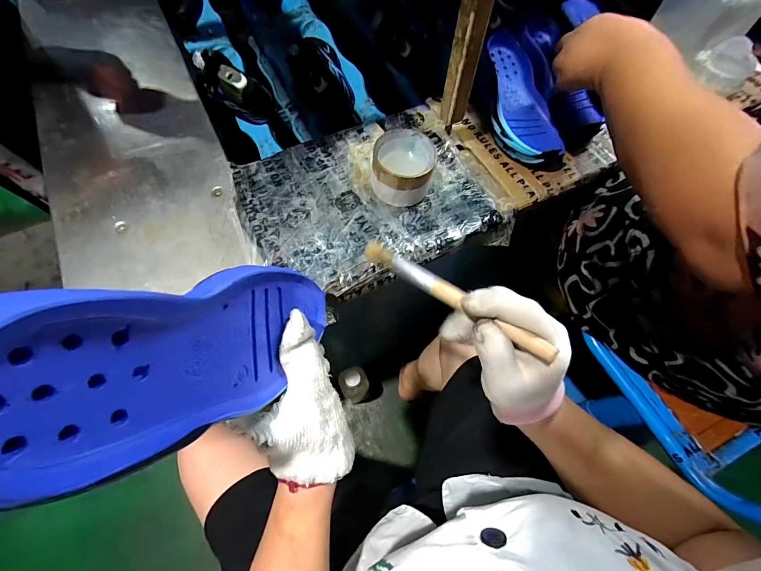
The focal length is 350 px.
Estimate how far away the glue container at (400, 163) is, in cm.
45.4
